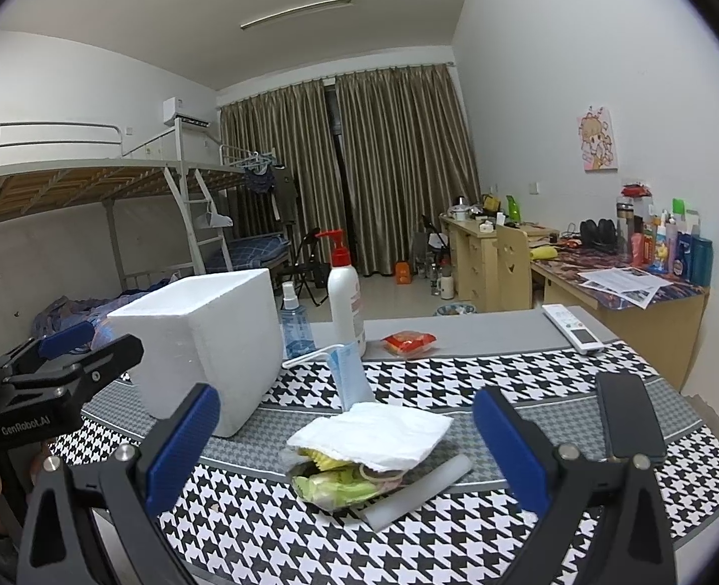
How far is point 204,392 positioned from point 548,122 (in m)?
2.054

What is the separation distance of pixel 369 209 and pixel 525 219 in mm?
1987

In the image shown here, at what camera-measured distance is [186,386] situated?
279 millimetres

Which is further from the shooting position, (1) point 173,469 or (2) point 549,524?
(1) point 173,469

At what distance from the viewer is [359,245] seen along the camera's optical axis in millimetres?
3776

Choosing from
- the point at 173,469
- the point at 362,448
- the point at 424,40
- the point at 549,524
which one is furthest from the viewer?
the point at 424,40

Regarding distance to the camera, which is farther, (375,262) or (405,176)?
(375,262)

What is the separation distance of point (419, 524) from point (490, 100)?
120.59 inches

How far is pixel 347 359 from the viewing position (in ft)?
0.987

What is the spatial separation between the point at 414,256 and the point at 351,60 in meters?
2.670

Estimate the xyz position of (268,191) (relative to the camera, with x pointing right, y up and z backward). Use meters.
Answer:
(-0.988, 1.115, -3.143)

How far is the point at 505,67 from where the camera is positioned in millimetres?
1684

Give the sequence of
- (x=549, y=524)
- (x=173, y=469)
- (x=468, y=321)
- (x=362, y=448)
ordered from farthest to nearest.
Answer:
(x=468, y=321)
(x=362, y=448)
(x=173, y=469)
(x=549, y=524)

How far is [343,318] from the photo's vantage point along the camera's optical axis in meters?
0.420

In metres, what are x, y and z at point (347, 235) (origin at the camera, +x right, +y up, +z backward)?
(-0.152, 0.711, -3.822)

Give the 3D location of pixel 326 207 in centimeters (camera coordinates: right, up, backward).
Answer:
(-40.6, 104.9, -369.5)

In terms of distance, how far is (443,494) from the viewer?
8.13 inches

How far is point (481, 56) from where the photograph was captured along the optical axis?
2066 mm

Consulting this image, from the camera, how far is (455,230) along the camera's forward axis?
250.0 cm

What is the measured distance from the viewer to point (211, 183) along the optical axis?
2803 mm

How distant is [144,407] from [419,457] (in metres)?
0.356

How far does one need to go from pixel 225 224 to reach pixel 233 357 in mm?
1900

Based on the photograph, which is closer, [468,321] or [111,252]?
[468,321]
